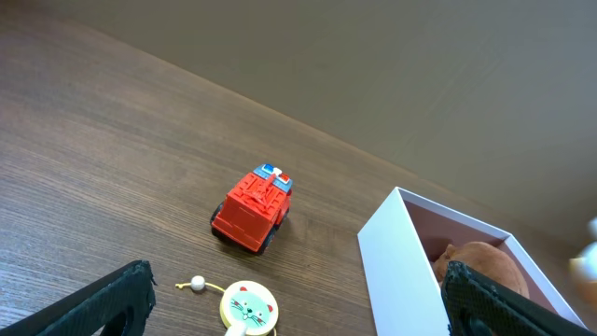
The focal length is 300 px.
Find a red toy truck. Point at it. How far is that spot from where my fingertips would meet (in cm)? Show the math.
Where the fingertips would meet: at (296, 276), depth ~ 9.5 cm
Red toy truck: at (249, 215), depth ~ 27.0 cm
Ahead = object depth - fingertip depth = 27.0 - 9.5 = 17.5 cm
Right of the fingertips ~ -4.3 cm
Down from the fingertips ~ 0.7 cm
Distance = sqrt(ahead**2 + right**2 + down**2) = sqrt(17.5**2 + (-4.3)**2 + 0.7**2) = 18.0 cm
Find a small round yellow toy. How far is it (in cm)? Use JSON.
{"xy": [247, 303], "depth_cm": 25.7}
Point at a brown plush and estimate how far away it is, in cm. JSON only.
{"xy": [483, 258], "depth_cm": 34.3}
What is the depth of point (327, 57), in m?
0.55
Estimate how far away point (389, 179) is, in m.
0.59
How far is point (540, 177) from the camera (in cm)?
66.4
